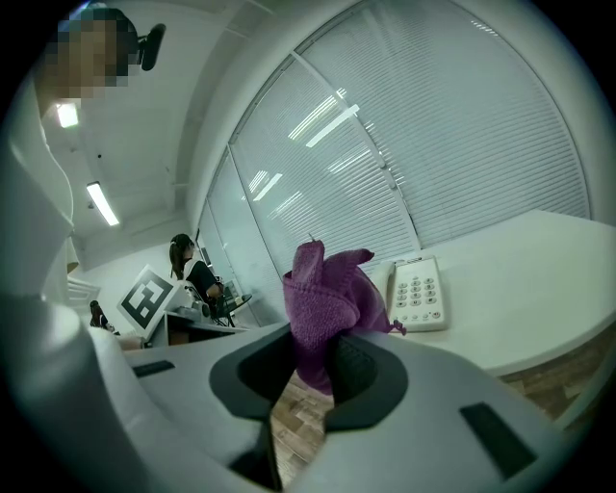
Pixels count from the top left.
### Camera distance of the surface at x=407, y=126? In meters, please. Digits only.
0.483

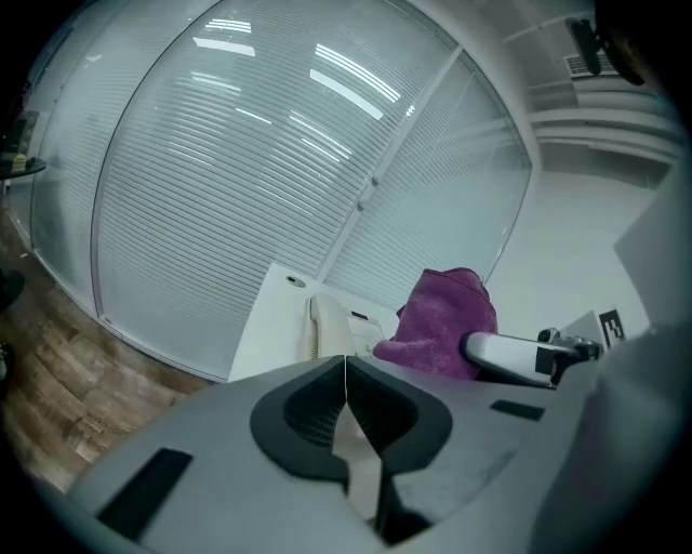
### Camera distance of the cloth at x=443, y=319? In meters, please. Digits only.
0.122

